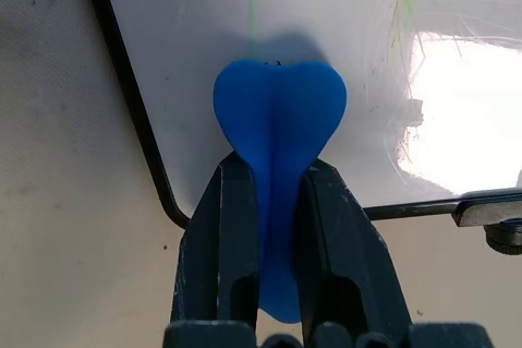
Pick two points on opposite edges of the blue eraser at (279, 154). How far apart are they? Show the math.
Physical size ≈ 6.6 cm
Endpoints: (276, 317), (281, 64)
Apparent size = √((281 − 276)² + (317 − 64)²) = 253 px
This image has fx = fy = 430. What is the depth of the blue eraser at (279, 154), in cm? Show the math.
Distance = focal length × physical size / apparent size = 430 × 6.6 / 253 = 11.2 cm
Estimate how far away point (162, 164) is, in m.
0.13
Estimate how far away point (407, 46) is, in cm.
10.7
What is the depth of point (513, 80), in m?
0.11
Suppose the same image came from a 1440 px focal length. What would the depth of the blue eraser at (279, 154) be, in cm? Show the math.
Distance = focal length × physical size / apparent size = 1440 × 6.6 / 253 = 37.6 cm
